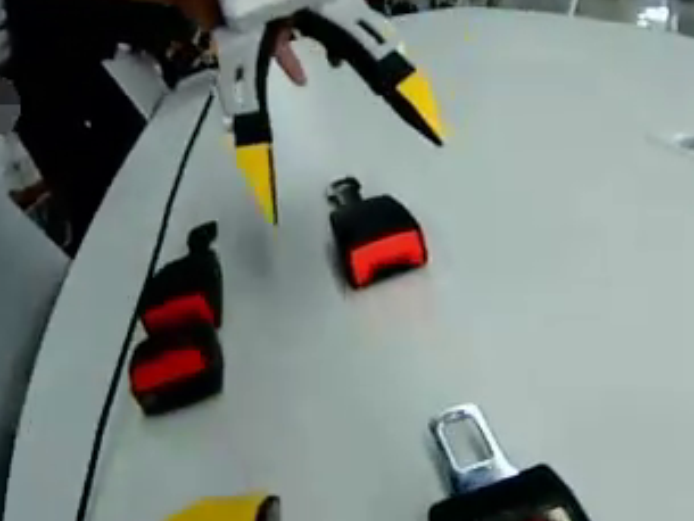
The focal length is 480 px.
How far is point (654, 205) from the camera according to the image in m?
0.283

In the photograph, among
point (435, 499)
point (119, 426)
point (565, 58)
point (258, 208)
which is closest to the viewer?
point (435, 499)

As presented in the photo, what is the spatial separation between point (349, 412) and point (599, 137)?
0.351 m

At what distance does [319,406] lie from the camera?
0.219 meters

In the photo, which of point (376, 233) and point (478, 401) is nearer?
point (478, 401)

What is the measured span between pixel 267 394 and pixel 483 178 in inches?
9.44

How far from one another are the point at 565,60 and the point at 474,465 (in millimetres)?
711

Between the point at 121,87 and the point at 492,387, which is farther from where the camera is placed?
the point at 121,87

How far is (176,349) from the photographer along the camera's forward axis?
232mm

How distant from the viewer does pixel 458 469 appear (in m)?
0.166

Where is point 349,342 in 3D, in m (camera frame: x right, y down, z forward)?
(0.001, 0.042, 0.249)

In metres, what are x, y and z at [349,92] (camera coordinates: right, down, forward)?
(-0.006, -0.257, 0.710)

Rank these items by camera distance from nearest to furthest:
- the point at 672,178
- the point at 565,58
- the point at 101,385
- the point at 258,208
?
the point at 101,385
the point at 672,178
the point at 258,208
the point at 565,58

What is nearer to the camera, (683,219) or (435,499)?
(435,499)

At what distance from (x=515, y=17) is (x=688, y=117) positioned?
97.3 cm

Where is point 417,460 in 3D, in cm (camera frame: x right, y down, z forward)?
(2.6, 8.0, 18.0)

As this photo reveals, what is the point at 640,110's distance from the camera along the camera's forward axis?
1.444 feet

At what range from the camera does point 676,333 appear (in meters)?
0.191

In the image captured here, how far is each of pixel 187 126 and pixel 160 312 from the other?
24.71 inches

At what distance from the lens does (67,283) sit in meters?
0.415

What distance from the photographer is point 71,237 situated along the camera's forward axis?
1.214m

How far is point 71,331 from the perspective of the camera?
0.339m

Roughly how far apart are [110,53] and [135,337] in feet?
3.619
